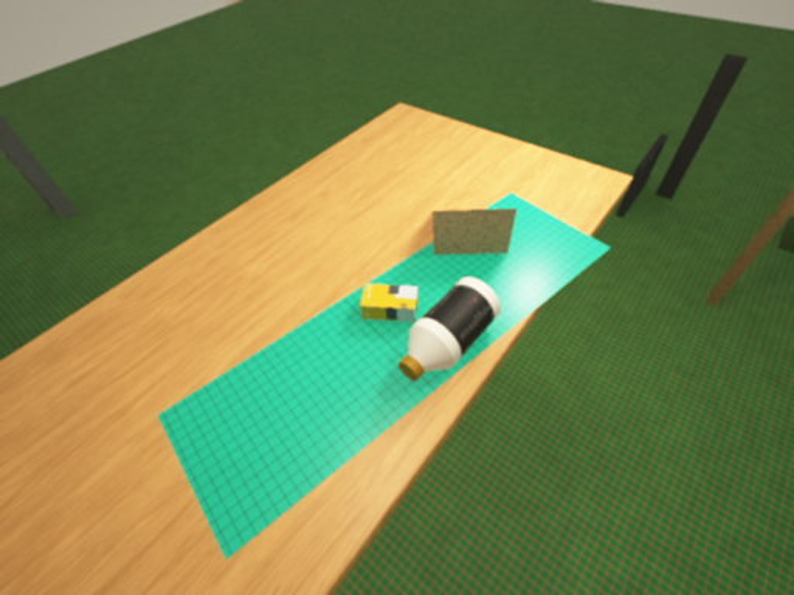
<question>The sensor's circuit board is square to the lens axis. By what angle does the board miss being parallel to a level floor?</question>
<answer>Roughly 40°</answer>
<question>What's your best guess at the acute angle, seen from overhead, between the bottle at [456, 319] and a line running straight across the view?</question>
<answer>Roughly 48°</answer>
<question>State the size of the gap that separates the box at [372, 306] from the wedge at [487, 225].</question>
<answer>Roughly 0.10 meters</answer>
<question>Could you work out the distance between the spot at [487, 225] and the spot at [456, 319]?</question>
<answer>Roughly 0.19 meters</answer>
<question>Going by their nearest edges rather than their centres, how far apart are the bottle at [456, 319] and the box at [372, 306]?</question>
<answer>Roughly 0.02 meters</answer>
